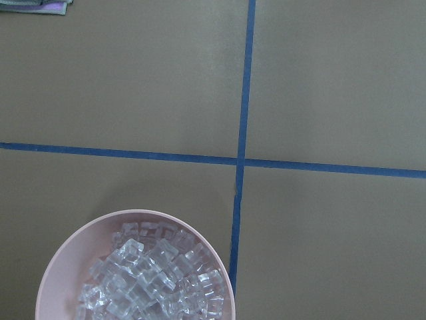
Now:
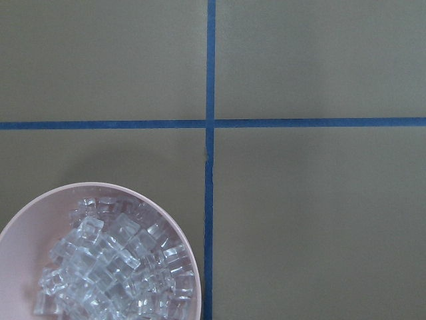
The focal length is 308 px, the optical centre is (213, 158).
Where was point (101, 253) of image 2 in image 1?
[141, 273]
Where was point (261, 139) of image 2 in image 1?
[286, 179]
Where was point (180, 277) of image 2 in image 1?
[211, 300]
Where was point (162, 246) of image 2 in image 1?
[198, 270]
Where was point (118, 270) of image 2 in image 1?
[155, 290]
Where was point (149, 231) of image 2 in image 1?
[186, 256]
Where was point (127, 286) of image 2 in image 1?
[162, 305]
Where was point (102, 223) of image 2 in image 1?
[142, 245]
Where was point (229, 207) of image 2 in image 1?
[254, 239]
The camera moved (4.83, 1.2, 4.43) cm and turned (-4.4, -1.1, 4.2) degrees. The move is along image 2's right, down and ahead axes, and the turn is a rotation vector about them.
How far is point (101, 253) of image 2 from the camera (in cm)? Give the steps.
Match in image 1: (141, 273)
Lens distortion: small
Corrected for the turn = (141, 273) rotated by (4.4, 1.1, -4.2) degrees = (156, 251)
Parallax in x = 156 - 101 = 55 px
Pixels from centre = 156 - 213 = -57 px
Depth = (focal length * move right - pixels from centre * move ahead) / parallax = (308 * 4.83 - (-57) * 4.43) / 55 = (1487.64 - (-252.51)) / 55 = 1740.15 / 55 = 31.6 cm
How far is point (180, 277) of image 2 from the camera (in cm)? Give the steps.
Match in image 1: (211, 300)
Lens distortion: small
Corrected for the turn = (211, 300) rotated by (4.4, 1.1, -4.2) degrees = (226, 272)
Parallax in x = 226 - 180 = 46 px
Pixels from centre = 226 - 213 = 13 px
Depth = (focal length * move right - pixels from centre * move ahead) / parallax = (308 * 4.83 - 13 * 4.43) / 46 = (1487.64 - 57.59) / 46 = 1430.05 / 46 = 31.1 cm
